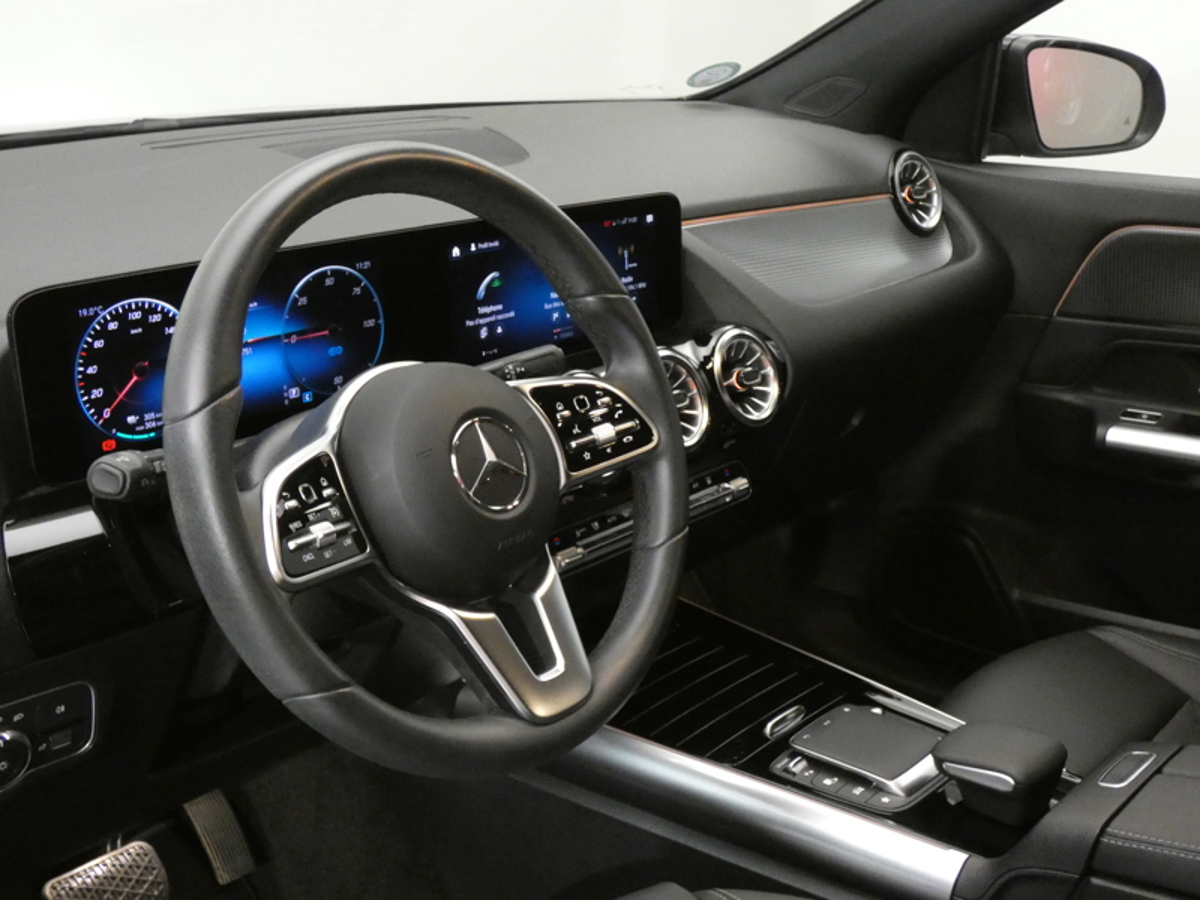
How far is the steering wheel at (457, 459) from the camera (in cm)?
88.0
